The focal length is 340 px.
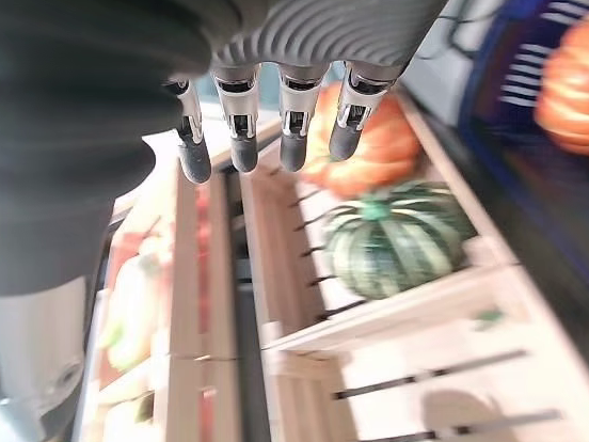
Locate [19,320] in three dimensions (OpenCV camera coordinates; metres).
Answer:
(-0.052, 0.019, 0.061)

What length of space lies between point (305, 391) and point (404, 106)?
1.684 feet

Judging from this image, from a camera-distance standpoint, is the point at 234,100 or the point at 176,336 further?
the point at 176,336

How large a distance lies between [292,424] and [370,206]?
14.15 inches

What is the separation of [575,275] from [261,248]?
1.551 ft

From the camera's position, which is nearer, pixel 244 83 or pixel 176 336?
pixel 244 83

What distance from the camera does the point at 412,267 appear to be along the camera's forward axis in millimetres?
485

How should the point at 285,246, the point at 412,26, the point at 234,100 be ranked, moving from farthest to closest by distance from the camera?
the point at 285,246
the point at 234,100
the point at 412,26

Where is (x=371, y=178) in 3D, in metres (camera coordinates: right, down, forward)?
(0.137, -0.075, 0.631)

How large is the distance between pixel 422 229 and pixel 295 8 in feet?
1.53

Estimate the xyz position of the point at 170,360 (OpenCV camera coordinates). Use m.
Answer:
(-0.182, 0.203, 0.475)

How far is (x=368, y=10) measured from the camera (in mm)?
72

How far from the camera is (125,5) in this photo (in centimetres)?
4.6

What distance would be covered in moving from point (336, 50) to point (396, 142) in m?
0.55

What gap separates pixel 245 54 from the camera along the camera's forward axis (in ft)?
0.28

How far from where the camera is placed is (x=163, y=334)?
499 millimetres

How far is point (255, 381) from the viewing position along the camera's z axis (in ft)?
1.83

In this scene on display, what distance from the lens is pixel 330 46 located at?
0.09 m

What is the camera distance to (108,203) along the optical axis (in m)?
0.07

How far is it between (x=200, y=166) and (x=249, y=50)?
0.327 ft

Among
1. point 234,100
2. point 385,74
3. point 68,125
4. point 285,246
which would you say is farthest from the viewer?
point 285,246

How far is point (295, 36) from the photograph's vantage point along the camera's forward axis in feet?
0.26

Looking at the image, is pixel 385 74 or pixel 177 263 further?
pixel 177 263
